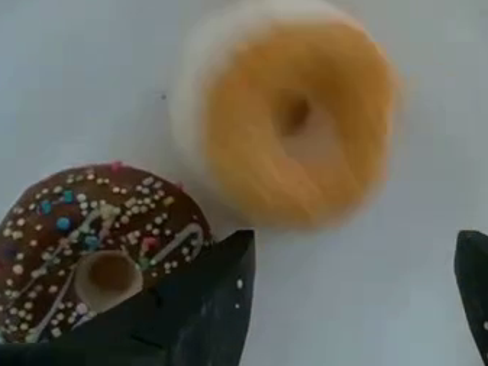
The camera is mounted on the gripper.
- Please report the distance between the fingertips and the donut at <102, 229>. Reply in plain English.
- The fingertips are 5.4cm from the donut at <102, 229>.
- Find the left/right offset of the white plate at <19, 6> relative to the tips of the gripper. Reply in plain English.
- Roughly 6.2cm to the left for the white plate at <19, 6>.
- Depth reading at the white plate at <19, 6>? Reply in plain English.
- I'd say 8.7cm.
